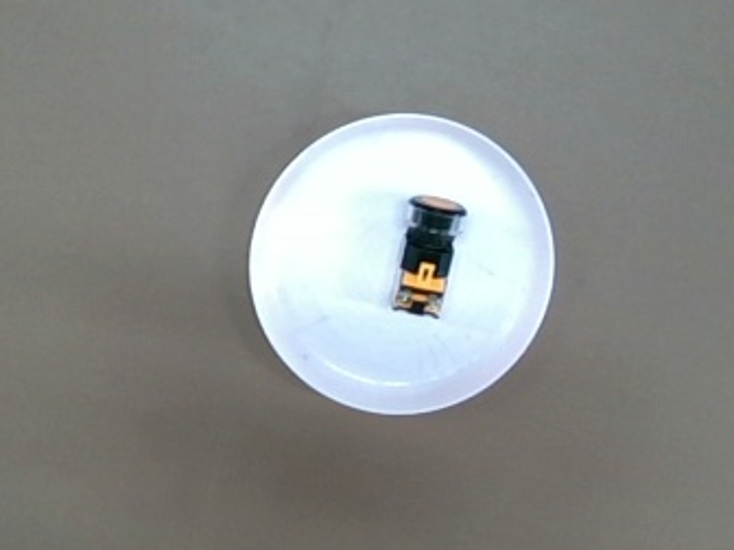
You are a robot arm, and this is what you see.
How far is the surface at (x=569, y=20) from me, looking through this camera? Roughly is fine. 52 cm.
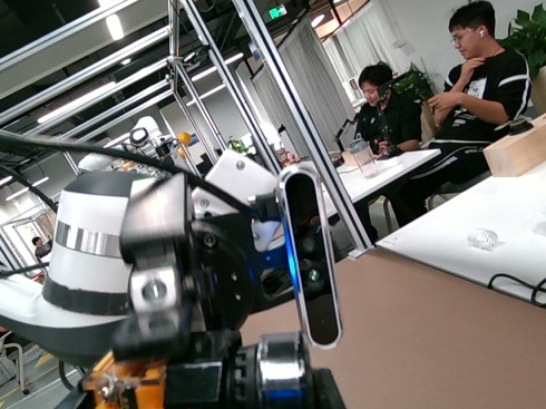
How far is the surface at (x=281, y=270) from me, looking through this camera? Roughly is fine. 21 cm.
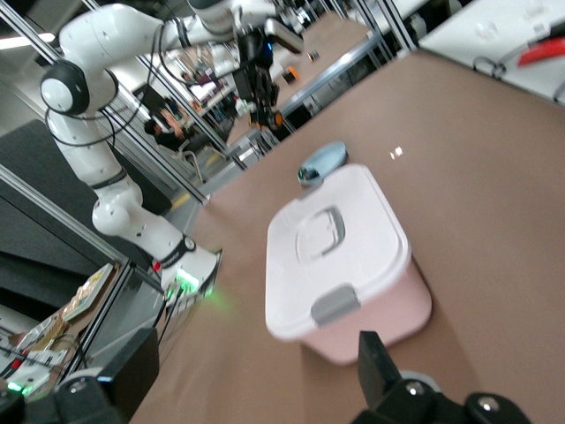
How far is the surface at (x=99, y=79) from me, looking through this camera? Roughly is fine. 80 cm.
